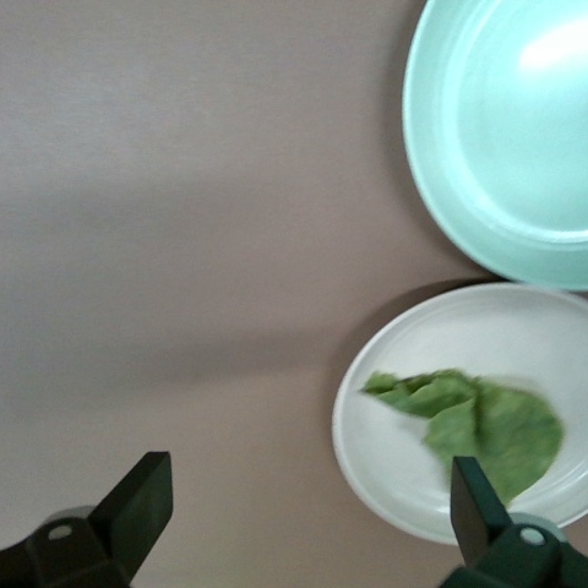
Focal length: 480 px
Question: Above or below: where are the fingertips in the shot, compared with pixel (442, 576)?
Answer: above

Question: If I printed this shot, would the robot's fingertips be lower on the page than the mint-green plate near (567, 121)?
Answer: yep

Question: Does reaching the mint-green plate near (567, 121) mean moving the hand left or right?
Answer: right

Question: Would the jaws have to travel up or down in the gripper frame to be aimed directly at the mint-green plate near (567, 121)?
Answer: up

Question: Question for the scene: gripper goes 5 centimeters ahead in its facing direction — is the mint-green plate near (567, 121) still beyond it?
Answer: yep

